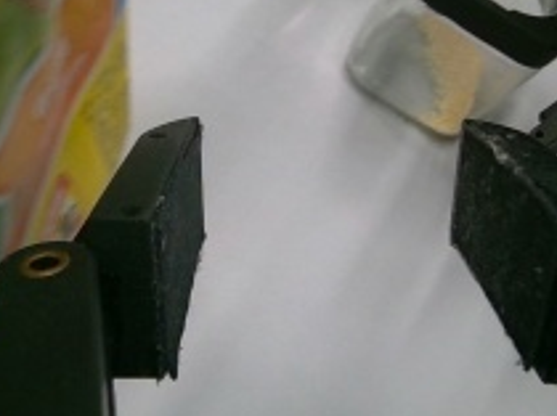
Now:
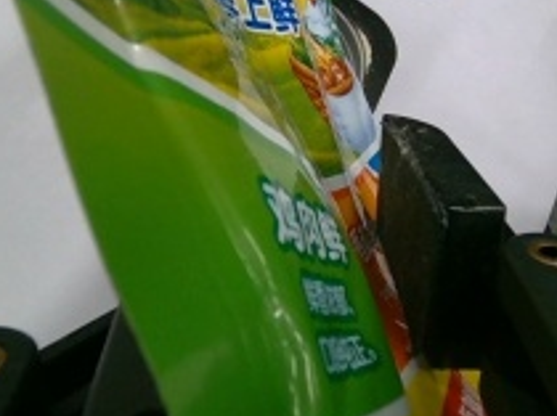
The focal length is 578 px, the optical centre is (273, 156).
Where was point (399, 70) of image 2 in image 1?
hidden
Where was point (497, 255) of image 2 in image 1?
on the gripper
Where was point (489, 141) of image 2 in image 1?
out of view
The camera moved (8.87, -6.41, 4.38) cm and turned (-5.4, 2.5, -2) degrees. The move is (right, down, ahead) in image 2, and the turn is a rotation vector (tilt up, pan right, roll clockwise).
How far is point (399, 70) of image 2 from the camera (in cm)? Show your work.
In image 1: hidden, so can't triangulate
Estimated depth ≈ 32.8 cm
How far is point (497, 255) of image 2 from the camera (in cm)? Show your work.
In image 1: it moves with the camera, so can't triangulate
Estimated depth ≈ 7.6 cm
